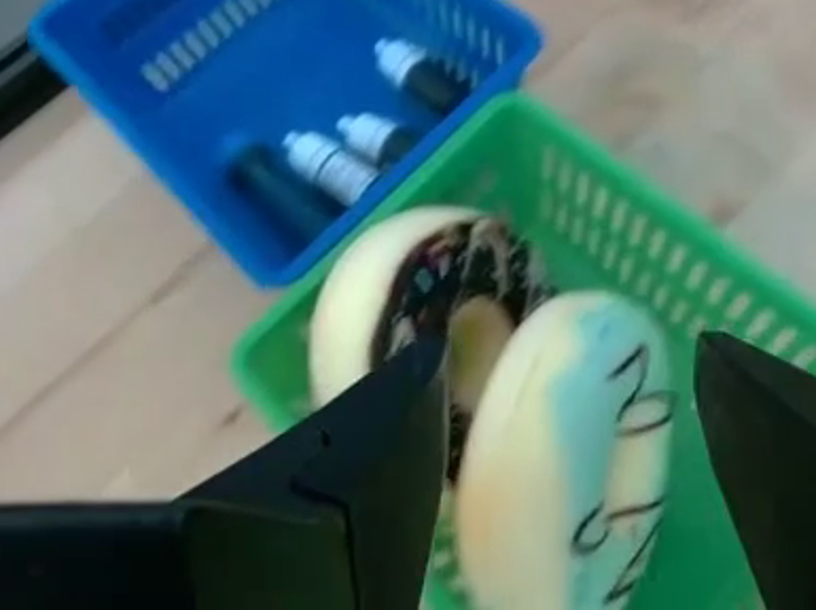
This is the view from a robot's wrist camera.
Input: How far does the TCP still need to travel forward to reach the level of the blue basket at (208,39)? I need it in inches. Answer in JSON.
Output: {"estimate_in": 7.9}
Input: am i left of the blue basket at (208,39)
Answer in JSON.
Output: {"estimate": false}
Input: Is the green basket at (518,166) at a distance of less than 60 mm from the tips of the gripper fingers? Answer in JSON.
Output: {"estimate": false}
